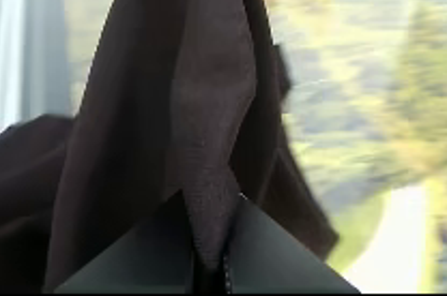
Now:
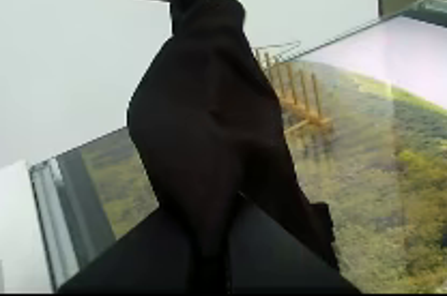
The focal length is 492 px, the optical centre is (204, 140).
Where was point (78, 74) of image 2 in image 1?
out of view
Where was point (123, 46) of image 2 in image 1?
out of view
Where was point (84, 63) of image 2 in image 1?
out of view
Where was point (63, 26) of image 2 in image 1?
out of view
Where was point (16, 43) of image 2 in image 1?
out of view
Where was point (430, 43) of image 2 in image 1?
out of view
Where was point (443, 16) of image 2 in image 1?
out of view
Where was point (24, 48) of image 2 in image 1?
out of view
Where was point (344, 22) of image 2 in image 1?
out of view
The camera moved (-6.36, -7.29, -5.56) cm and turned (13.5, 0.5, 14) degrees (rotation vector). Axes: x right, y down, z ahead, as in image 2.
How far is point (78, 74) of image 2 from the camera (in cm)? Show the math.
In image 1: out of view, so can't triangulate
Depth ~ 98.8 cm
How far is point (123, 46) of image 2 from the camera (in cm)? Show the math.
In image 1: out of view, so can't triangulate
Depth ~ 99.7 cm
